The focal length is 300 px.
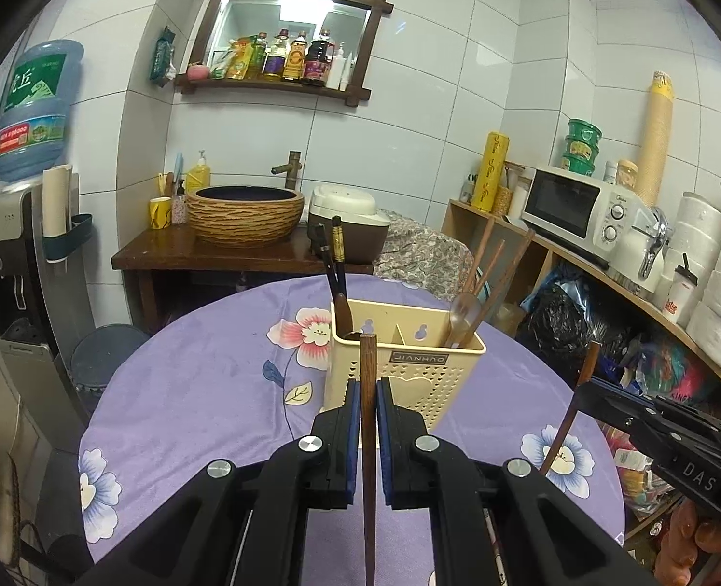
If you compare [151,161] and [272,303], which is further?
[151,161]

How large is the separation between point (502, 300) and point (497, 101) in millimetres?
994

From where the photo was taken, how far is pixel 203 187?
95.6 centimetres

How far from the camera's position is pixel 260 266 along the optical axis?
759 mm

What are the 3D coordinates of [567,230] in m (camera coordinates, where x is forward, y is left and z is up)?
(0.802, -0.692, 0.222)

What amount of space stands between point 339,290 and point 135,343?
792mm

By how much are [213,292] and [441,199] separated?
1078 mm

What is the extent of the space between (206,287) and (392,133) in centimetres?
98.1

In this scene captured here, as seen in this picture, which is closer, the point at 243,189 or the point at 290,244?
the point at 290,244

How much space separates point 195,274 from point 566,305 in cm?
131.4

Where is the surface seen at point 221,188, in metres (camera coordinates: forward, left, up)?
(0.927, 0.493, 0.375)

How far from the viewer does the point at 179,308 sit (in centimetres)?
91.5

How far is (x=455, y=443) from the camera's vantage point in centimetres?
32.5

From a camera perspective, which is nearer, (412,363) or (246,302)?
(412,363)

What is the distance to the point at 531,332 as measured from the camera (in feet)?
2.558

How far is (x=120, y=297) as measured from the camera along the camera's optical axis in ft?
2.367

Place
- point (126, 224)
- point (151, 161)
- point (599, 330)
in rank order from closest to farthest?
point (599, 330) < point (126, 224) < point (151, 161)

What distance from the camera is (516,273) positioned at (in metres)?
1.126

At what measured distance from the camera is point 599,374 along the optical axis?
586mm

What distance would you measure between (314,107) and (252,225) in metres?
0.609

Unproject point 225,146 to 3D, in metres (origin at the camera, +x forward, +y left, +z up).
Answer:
(0.966, 0.526, 0.576)

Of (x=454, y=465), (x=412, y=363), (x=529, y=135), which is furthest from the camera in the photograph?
(x=529, y=135)

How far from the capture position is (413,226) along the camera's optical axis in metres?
0.962
